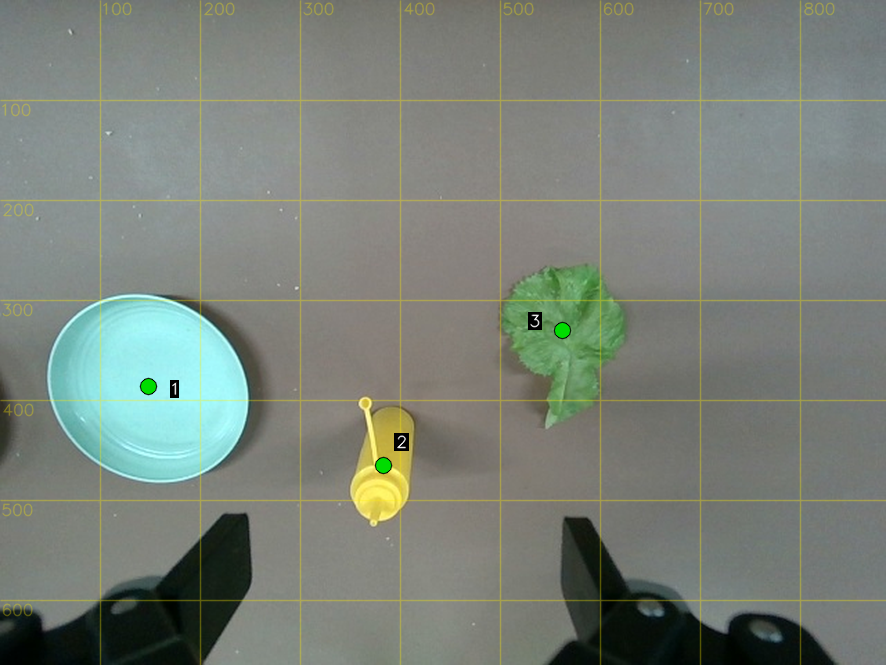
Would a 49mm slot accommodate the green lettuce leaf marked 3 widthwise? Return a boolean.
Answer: False
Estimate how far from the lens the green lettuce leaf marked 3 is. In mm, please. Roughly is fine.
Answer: 539
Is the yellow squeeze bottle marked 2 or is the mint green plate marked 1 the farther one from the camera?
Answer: mint green plate
